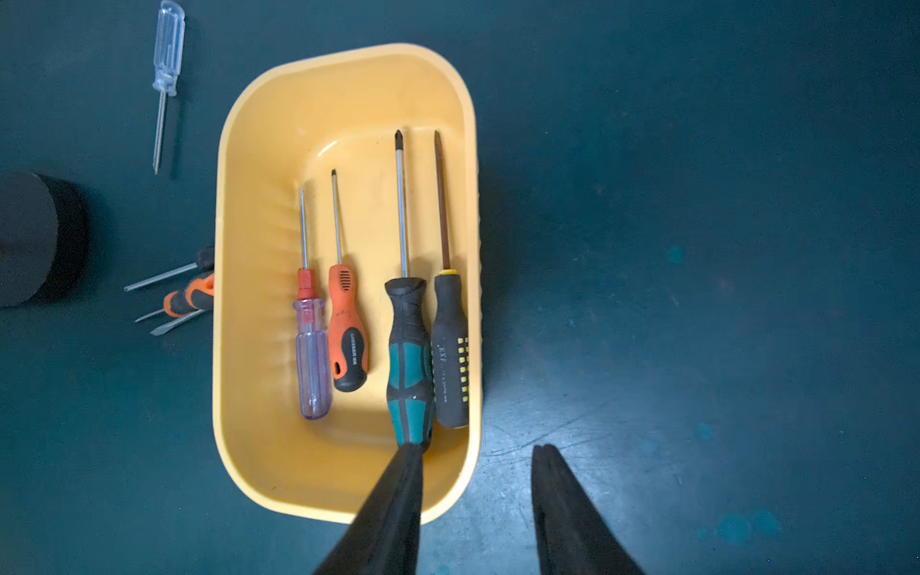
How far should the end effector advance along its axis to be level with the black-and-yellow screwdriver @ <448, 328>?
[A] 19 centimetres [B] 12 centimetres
B
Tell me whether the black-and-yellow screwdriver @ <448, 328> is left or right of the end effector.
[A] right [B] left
B
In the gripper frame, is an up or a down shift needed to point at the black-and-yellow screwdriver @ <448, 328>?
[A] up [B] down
B
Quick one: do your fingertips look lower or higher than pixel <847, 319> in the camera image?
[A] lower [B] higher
A
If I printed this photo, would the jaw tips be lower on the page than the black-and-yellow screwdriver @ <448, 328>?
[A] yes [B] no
A
